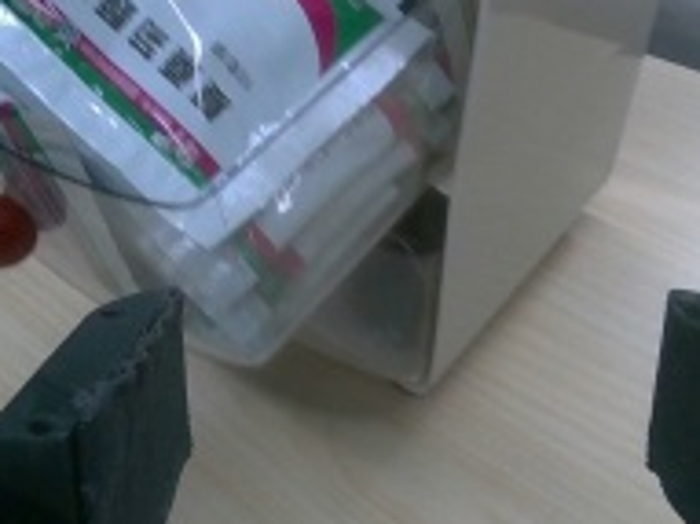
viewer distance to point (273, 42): 175 mm
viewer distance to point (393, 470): 271 mm
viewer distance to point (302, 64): 178 mm
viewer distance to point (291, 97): 175 mm
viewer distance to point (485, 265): 266 mm
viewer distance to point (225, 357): 187 mm
